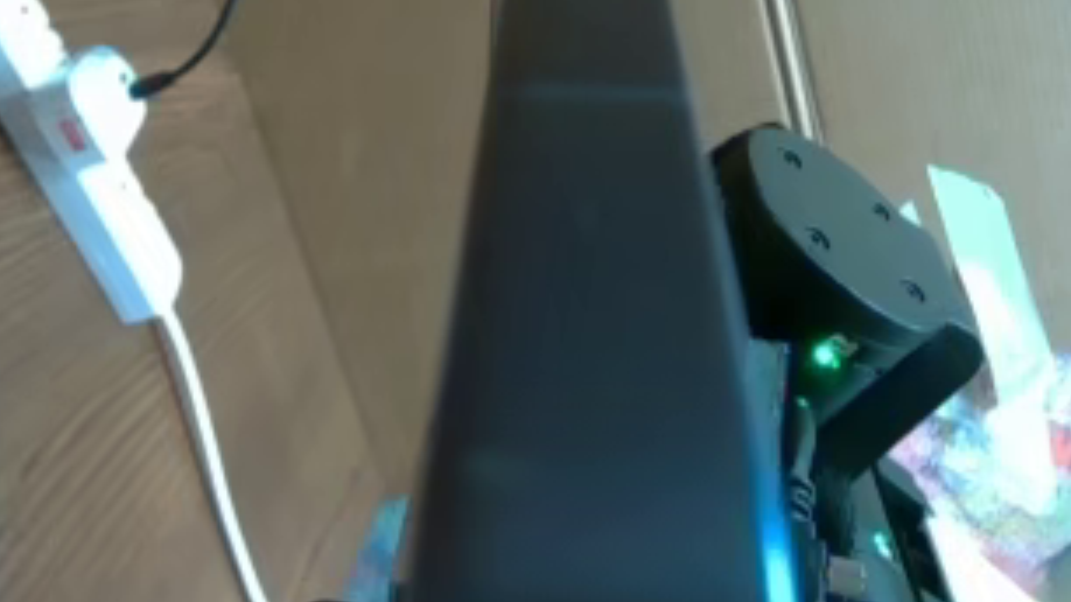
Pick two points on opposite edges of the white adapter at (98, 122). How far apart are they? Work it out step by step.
Physical span ~ 6.4 cm
Edges: (30, 164), (138, 99)
Span in the image = sqrt((138 - 30)**2 + (164 - 99)**2) = 126 px
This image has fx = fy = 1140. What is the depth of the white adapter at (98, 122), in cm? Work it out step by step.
Distance = focal length * physical span / span in the image = 1140 * 6.4 / 126 = 57.9 cm
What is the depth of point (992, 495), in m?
1.020
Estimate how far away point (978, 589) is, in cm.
32.7
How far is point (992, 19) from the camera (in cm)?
88.4
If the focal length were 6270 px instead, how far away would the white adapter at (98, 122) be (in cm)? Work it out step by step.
Distance = focal length * physical span / span in the image = 6270 * 6.4 / 126 = 318.5 cm
